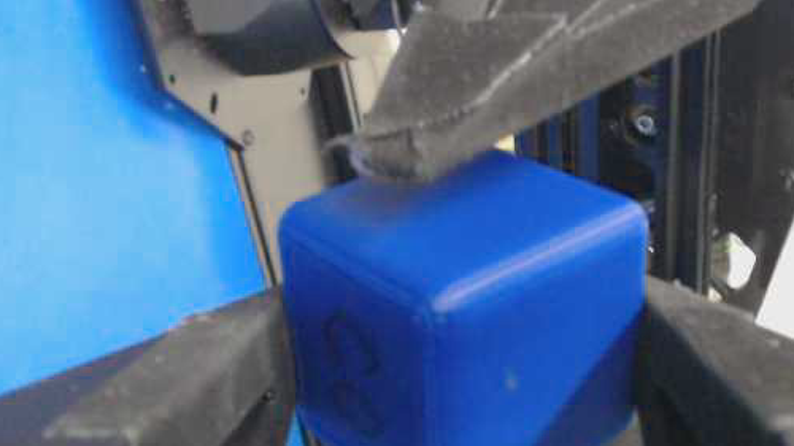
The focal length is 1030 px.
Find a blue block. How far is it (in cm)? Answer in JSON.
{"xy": [464, 307], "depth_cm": 12.1}
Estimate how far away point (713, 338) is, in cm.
12.1
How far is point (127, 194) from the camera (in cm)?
51.4
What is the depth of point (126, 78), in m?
0.512
